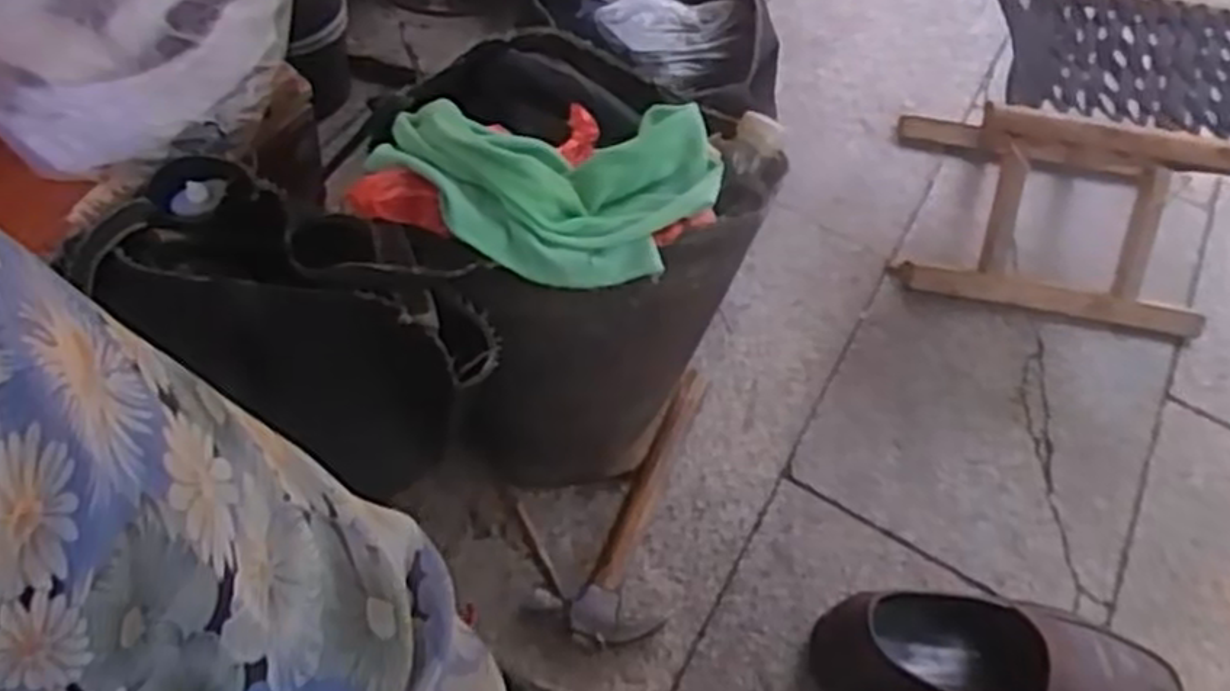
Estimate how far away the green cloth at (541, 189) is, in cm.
75.1
